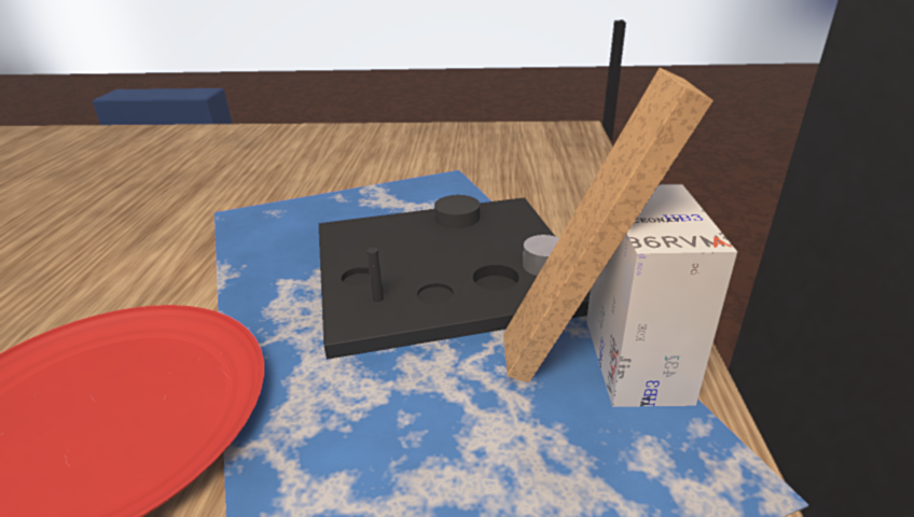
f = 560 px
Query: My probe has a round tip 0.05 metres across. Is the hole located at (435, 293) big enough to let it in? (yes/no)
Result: no
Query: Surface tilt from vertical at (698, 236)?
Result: roughly 90 degrees
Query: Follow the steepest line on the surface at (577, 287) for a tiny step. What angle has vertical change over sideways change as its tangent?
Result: roughly 90 degrees
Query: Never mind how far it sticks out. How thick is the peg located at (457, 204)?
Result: roughly 0.05 metres
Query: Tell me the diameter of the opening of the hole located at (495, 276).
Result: roughly 0.04 metres
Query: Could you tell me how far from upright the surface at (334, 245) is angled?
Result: roughly 90 degrees
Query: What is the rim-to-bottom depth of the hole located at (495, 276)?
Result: roughly 0.01 metres
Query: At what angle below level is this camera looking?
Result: roughly 31 degrees
